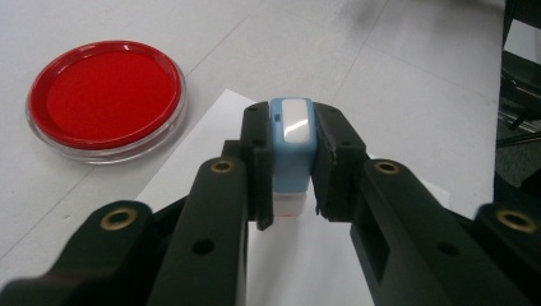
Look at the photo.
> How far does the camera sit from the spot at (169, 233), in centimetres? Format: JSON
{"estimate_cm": 7.3}
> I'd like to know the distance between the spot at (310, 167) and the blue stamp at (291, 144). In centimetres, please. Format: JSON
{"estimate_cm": 1.3}
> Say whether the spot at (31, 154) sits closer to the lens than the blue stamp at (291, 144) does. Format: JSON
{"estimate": false}
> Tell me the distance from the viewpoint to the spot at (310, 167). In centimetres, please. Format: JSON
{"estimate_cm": 10.2}
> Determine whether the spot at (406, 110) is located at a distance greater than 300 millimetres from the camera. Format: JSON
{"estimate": false}
